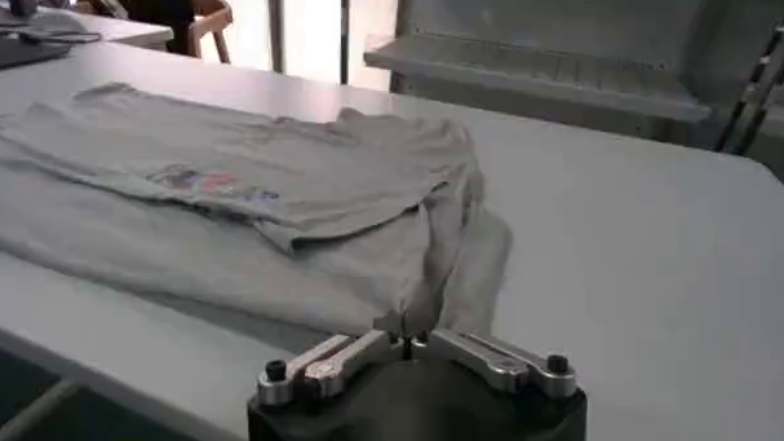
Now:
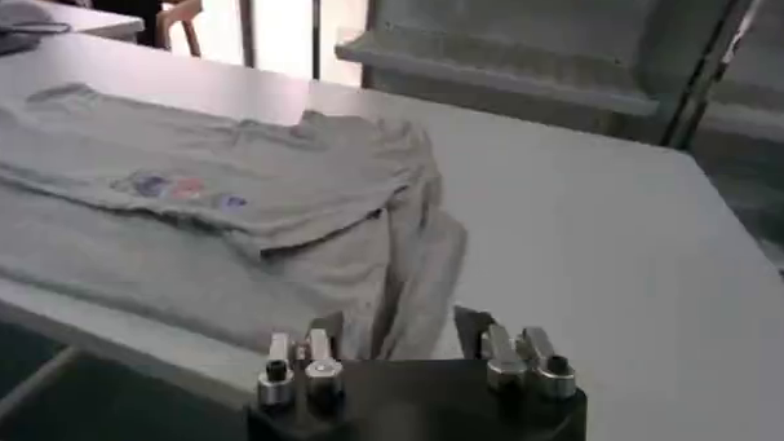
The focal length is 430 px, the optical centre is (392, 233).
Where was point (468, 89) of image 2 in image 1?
[500, 97]
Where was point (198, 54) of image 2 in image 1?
[227, 61]
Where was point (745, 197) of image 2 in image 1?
out of view
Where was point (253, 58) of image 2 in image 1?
[282, 65]
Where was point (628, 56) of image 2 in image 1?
[670, 60]
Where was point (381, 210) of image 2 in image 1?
[419, 206]
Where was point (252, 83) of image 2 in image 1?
[284, 85]
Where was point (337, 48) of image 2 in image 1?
[366, 55]
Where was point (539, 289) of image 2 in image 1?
[605, 298]
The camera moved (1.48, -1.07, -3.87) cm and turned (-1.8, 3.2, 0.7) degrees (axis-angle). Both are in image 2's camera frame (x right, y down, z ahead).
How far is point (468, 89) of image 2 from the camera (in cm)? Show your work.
Match in image 1: (500, 97)
Lens distortion: small
Without the rotation = (500, 97) rotated by (1.8, -3.2, -0.7) degrees = (474, 83)
Disparity in x = 474 - 468 = 6 px, too small to triangulate
Estimated depth ≈ 154.2 cm
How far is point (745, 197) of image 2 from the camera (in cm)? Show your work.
Match in image 1: out of view, so can't triangulate
Estimated depth ≈ 143.0 cm
